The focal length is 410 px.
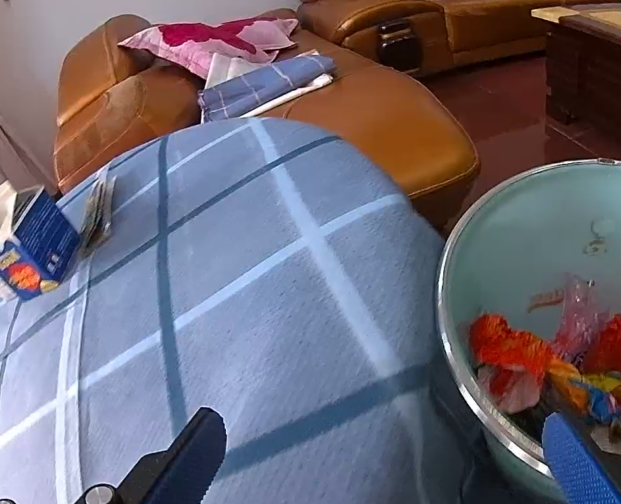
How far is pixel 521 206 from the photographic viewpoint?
0.24 meters

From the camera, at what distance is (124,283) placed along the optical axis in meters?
0.29

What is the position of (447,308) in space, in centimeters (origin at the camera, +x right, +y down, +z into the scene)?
(6.6, 2.7, 18.7)

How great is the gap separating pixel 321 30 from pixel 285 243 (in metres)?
1.78

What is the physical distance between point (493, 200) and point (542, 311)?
0.14 metres

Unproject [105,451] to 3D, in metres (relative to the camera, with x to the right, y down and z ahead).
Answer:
(-0.121, 0.104, 0.187)

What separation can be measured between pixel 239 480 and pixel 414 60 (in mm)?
1817

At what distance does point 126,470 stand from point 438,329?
0.17 m

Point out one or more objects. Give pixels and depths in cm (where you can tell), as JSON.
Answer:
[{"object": "dark wrapper", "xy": [97, 208], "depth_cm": 37.8}, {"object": "pale green bin", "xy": [581, 211], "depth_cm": 24.6}, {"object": "blue carton", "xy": [31, 244]}, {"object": "blue checked cloth", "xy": [251, 329], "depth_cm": 20.3}]

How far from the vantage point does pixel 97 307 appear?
0.28m

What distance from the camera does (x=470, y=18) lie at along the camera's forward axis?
1518 millimetres

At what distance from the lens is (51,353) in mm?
272

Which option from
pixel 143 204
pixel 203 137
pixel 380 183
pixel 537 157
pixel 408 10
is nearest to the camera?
pixel 380 183

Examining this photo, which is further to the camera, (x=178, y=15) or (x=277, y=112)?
(x=178, y=15)

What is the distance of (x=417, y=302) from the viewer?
7.19 inches

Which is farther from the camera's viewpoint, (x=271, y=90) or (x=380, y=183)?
(x=271, y=90)

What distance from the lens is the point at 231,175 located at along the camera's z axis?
1.078ft

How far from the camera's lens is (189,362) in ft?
0.69
